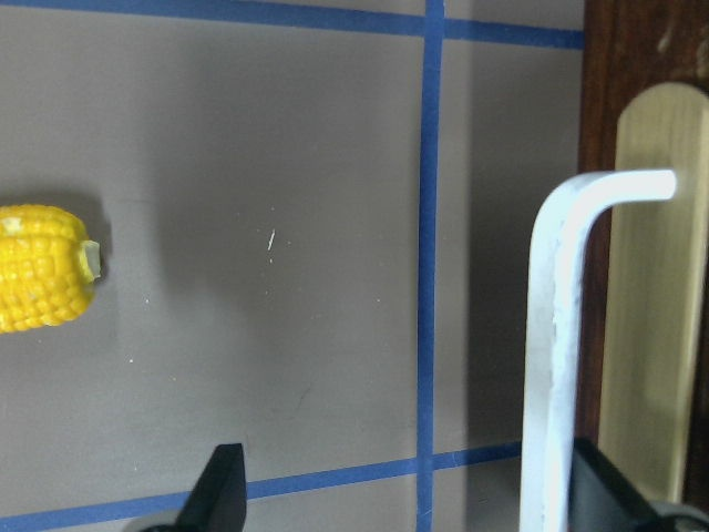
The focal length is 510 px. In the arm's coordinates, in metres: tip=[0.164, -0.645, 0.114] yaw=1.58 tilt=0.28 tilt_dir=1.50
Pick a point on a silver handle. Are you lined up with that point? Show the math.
Silver handle: at (550, 334)
Spot straight below the gripper: (322, 350)
Error right in the image ≈ 0.026 m
Error up in the image ≈ 0.045 m
Image right, in the arm's axes = (cos(yaw), sin(yaw)) = (cos(1.58), sin(1.58)) = (-0.009, 1.000)
Image up, in the arm's axes = (-sin(yaw), cos(yaw)) = (-1.000, -0.009)
Move = error right × image right + error up × image up = 0.026 × (-0.009, 1.000) + 0.045 × (-1.000, -0.009) = (-0.045, 0.026) m
Target = tip + move = (0.164, -0.645) + (-0.045, 0.026) = (0.119, -0.619) m
Length of the move = √((-0.045)² + 0.026²) = 0.052 m
Lined up (within 0.02 m)? 0.052 ≥ 0.02, so no
